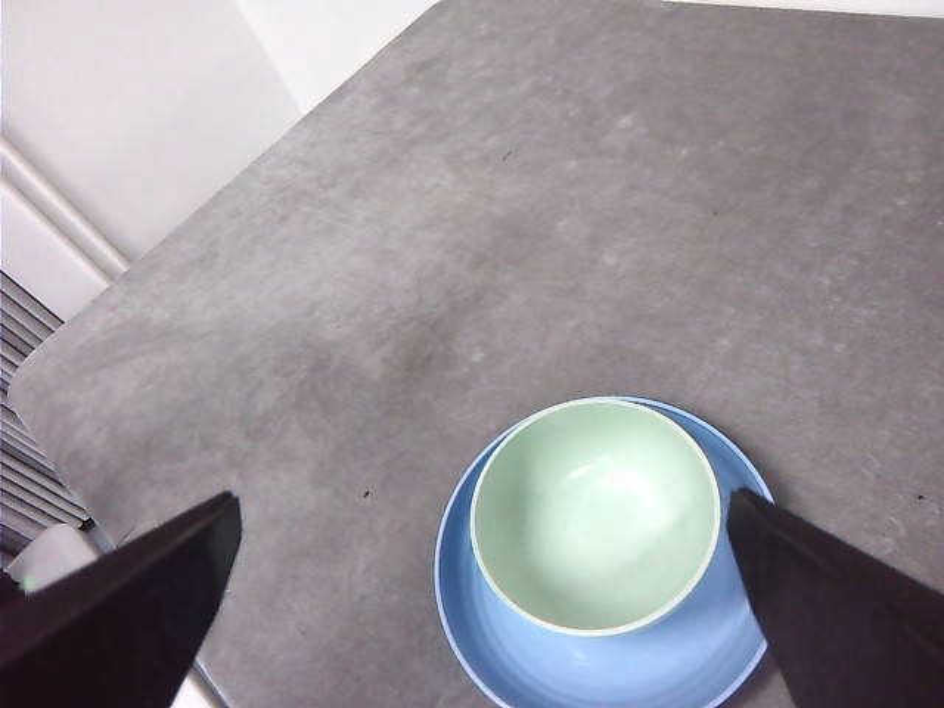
The distance separating the green bowl at (598, 502) and the blue plate at (686, 660) is roughly 10.0 centimeters.
The green bowl is at a depth of 41.4 centimeters.
The physical width of the green bowl comes out to 13.3 centimeters.
